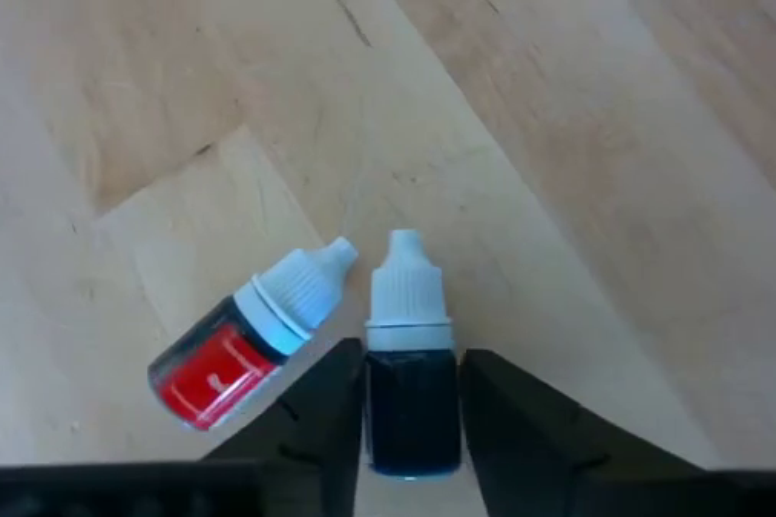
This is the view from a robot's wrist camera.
Give me a length estimate for the dark bottle at column 410, row 359. Report lengths in inches. Reply in plain English.
I'd guess 1.9 inches.
Give me a length estimate for the red-labelled bottle at column 233, row 350. Report lengths in inches. Reply in plain English.
I'd guess 2.0 inches.
How wide does the red-labelled bottle at column 233, row 350 measure, in inches? Reply in plain English.
Around 0.6 inches, I'd say.
How wide is the dark bottle at column 410, row 359, for grasping purposes, in inches? Reply in plain English.
About 0.7 inches across.
Determine the physical width of the white cap at column 407, row 326. Report lengths in inches. Reply in plain English.
I'd say 0.6 inches.
Where along the depth axis is the red-labelled bottle at column 233, row 350, counting from the camera, in inches? Reply in plain English.
The red-labelled bottle at column 233, row 350 sits about 3.7 inches away.
Camera distance of the dark bottle at column 410, row 359, in inches? Reply in plain English.
It's 3.6 inches away.
